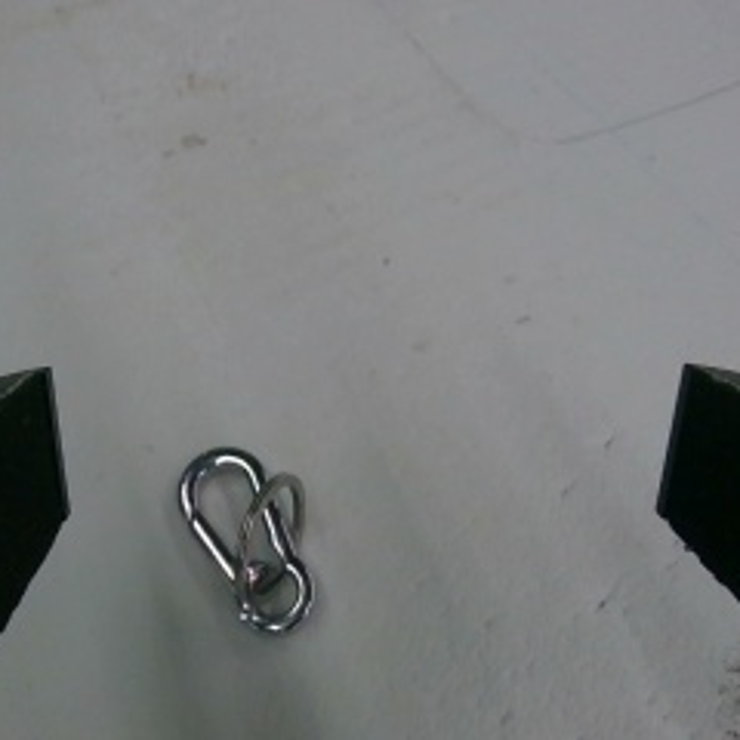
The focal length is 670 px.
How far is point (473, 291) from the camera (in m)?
0.202
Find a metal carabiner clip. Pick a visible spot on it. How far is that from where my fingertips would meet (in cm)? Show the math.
Where the fingertips would meet: pixel (343, 408), depth ≈ 11.2 cm
Metal carabiner clip: pixel (254, 578), depth ≈ 15.7 cm
Forward = object depth - fingertip depth = 15.7 - 11.2 = 4.5 cm
Right of the fingertips ≈ -1.7 cm
Down from the fingertips ≈ 4.2 cm
Distance = √(forward² + right² + down²) = √(4.5² + (-1.7)² + 4.2²) = 6.4 cm
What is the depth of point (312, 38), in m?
0.264
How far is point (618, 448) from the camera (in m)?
0.177
